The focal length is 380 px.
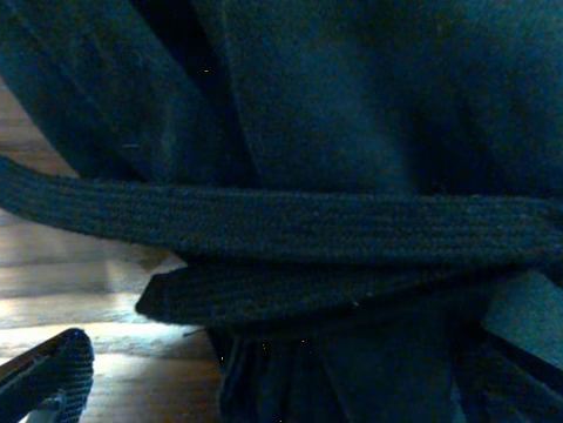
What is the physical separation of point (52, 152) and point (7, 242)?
3.0 cm

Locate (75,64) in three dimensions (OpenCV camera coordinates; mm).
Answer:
(-51, -36, 91)

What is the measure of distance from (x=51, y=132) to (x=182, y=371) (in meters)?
0.079

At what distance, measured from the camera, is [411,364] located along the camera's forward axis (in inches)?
3.45

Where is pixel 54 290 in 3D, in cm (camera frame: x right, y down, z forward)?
(-6.7, 2.3, 10.9)

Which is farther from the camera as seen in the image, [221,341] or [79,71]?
[221,341]

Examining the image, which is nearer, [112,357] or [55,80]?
[55,80]

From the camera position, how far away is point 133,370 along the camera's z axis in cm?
11.6

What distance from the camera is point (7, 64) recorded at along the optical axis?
92mm

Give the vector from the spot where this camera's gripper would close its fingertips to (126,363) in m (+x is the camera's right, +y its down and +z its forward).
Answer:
(-0.043, 0.013, 0.020)

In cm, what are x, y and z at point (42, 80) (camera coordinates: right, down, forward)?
(-6.0, -3.3, 9.3)

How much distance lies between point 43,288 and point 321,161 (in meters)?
0.088

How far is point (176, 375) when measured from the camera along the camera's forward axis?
117 mm

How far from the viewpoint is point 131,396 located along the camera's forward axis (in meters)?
0.118

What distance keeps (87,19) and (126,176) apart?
0.039 meters

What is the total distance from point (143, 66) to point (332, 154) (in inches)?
2.02

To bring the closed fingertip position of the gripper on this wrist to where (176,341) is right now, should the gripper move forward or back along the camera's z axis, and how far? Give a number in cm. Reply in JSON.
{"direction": "forward", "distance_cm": 2.0}

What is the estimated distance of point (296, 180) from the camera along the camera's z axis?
0.090m

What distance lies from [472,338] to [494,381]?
0.013 meters

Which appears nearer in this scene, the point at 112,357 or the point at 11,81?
the point at 11,81

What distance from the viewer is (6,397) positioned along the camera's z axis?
2.68 inches

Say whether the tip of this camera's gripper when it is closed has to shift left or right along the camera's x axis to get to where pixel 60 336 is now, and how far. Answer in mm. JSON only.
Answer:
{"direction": "left", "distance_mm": 46}

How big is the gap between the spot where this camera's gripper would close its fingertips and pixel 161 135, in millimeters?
59

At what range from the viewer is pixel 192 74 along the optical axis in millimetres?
94

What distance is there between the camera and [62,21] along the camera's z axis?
0.089 m
